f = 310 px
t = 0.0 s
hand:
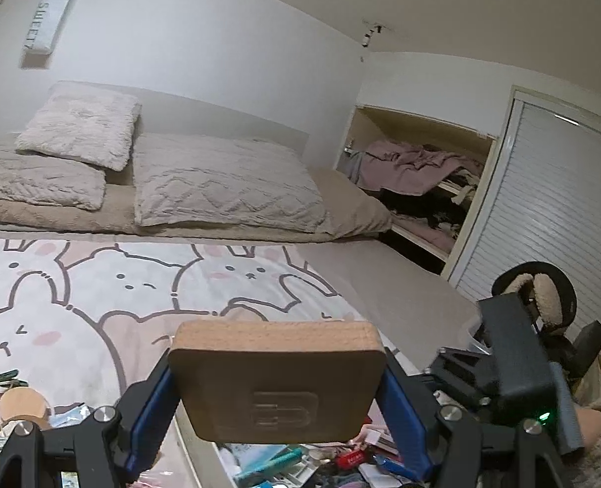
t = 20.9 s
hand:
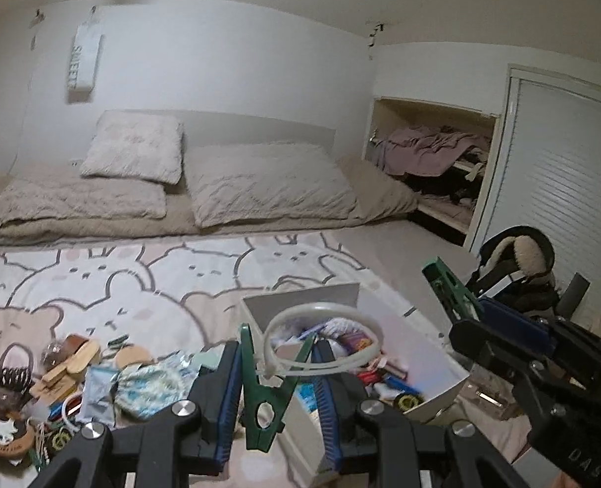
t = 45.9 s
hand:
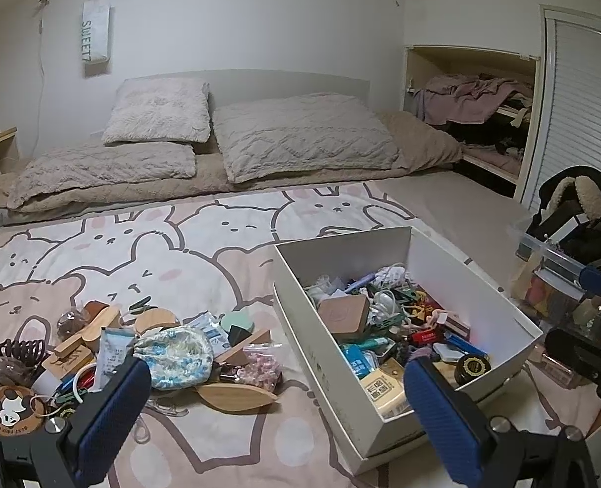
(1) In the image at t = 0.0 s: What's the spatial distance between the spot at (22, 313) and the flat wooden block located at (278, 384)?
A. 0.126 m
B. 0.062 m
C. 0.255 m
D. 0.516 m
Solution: D. 0.516 m
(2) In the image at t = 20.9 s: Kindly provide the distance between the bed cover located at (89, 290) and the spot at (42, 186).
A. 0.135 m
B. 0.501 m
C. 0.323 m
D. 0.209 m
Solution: B. 0.501 m
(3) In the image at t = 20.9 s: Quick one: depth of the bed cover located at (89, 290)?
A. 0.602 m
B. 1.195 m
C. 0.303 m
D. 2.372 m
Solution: A. 0.602 m
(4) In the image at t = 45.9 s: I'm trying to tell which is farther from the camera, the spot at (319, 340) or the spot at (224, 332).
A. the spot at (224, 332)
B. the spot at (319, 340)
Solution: A. the spot at (224, 332)
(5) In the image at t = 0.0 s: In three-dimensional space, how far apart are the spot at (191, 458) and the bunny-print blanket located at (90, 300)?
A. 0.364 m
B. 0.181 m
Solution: A. 0.364 m
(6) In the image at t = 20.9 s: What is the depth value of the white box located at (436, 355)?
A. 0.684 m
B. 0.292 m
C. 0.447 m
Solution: C. 0.447 m
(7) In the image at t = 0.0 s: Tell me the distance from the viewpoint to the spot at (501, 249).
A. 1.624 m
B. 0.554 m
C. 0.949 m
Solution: C. 0.949 m
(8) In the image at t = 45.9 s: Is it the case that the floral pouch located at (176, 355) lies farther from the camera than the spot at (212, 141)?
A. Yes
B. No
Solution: B. No
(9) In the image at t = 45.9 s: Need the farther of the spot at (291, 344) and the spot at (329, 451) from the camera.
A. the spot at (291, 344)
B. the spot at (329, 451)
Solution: A. the spot at (291, 344)
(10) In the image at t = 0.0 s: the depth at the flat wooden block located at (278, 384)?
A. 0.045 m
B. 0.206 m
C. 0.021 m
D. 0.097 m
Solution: D. 0.097 m
